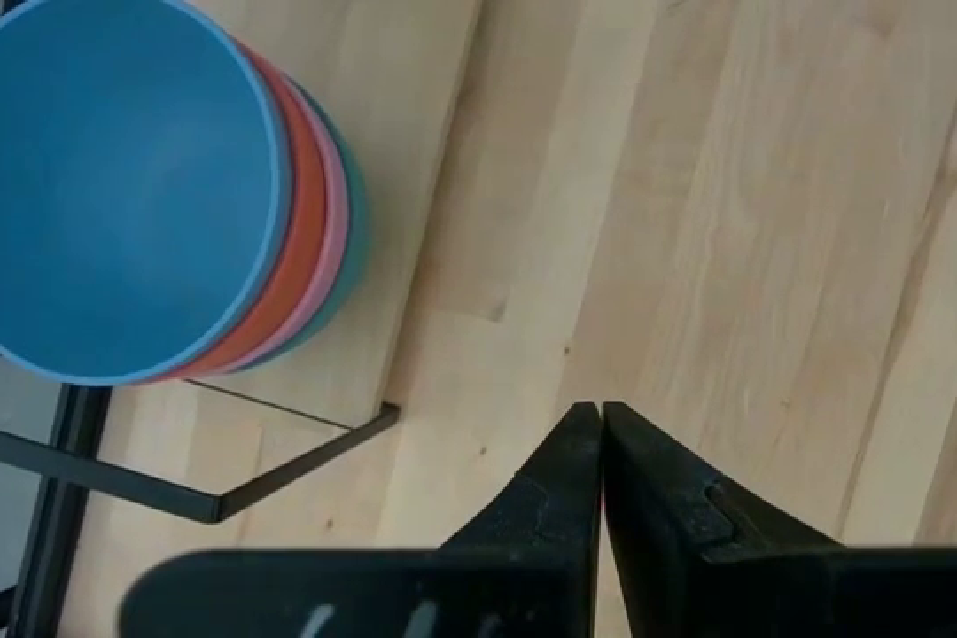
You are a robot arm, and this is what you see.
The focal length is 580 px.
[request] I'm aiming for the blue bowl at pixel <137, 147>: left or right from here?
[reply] left
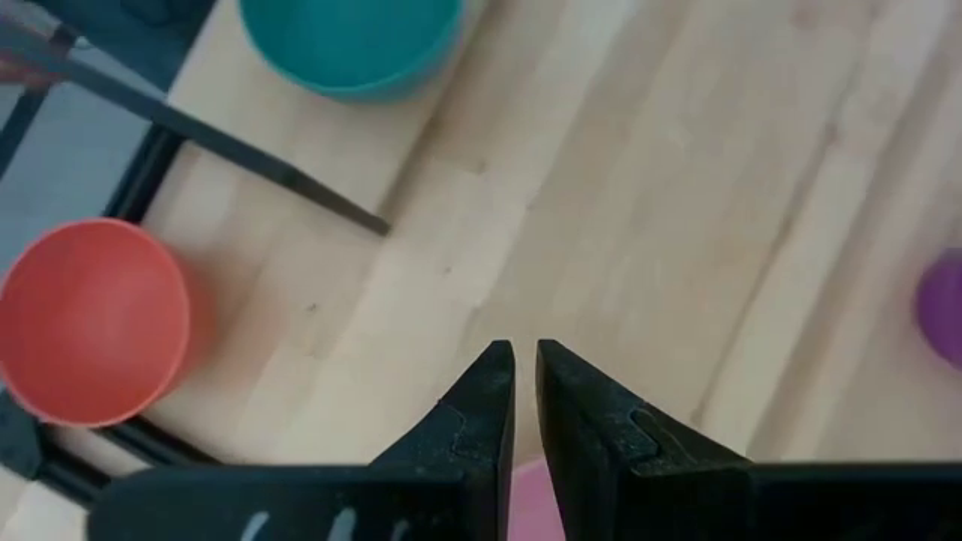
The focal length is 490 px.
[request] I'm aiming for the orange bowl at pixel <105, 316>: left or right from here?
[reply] left
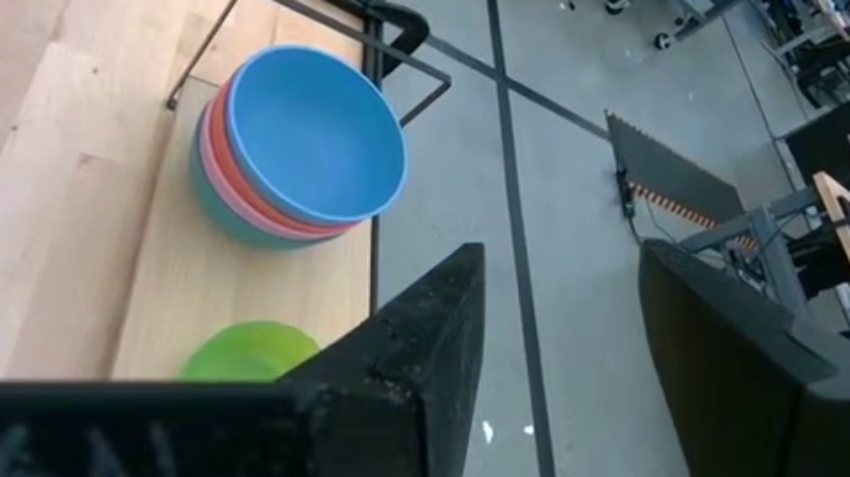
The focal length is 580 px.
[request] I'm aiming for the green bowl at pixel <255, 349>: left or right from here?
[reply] left
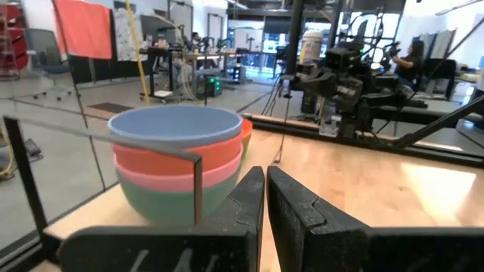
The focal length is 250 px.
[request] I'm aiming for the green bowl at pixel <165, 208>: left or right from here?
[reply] left
